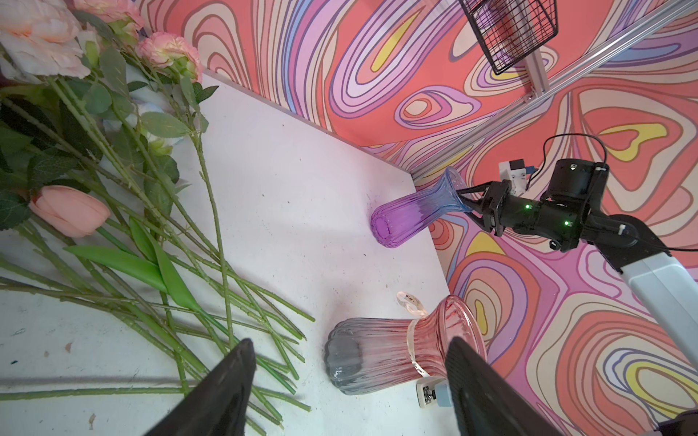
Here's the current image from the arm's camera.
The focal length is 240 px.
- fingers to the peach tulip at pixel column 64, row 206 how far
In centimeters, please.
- Right now, the peach tulip at pixel column 64, row 206 is 25.7cm from the gripper tips.
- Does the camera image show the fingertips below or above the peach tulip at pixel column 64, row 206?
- In the camera image, the fingertips are below the peach tulip at pixel column 64, row 206.
